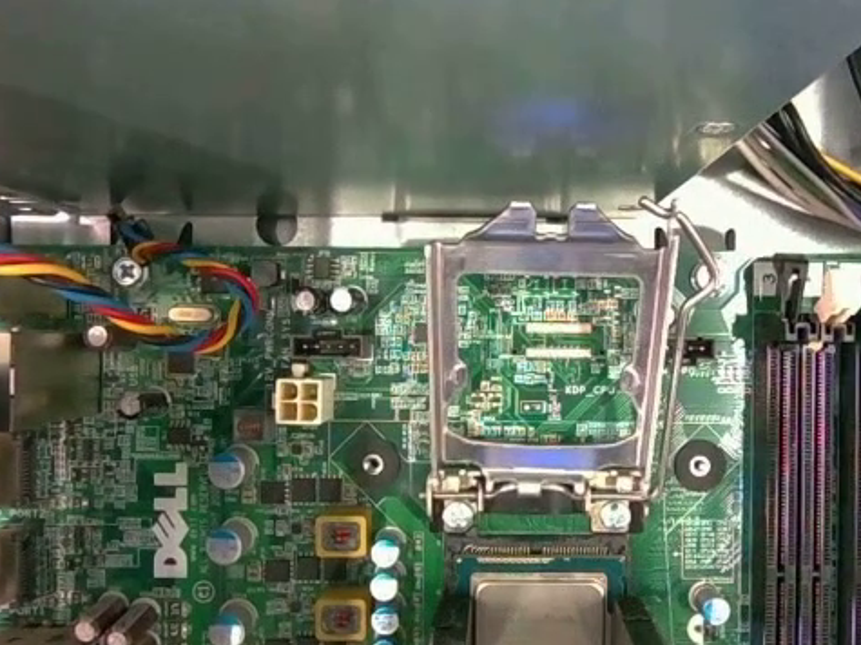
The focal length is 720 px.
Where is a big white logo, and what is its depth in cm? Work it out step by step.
Location: (169, 529)
Endpoints: (170, 473), (170, 577)
Size in the image = 577 - 473 = 104 px
Physical size ≈ 2.4 cm
Distance = focal length × physical size / size in the image = 720 × 2.4 / 104 = 16.6 cm
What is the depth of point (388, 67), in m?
0.078
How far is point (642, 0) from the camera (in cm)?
6.2
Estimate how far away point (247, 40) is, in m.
0.070
